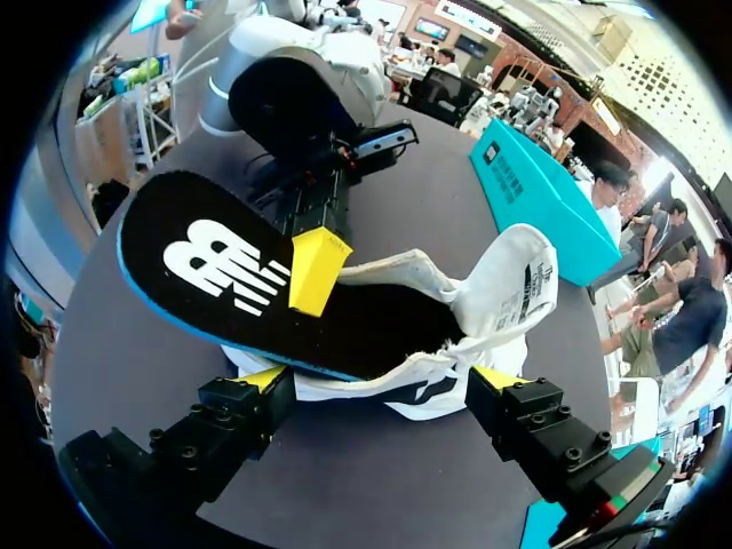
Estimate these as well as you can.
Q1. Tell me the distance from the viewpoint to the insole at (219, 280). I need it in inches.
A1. Looks like 2.8 in.

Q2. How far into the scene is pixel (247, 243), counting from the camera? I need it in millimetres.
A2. It's 85 mm away.

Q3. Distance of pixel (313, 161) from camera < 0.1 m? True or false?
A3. False.

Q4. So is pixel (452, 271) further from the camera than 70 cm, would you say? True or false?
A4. False.

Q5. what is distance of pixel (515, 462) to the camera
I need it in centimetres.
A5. Looks like 19.5 cm.

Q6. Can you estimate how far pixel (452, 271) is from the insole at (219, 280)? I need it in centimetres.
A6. I get 28.6 cm.

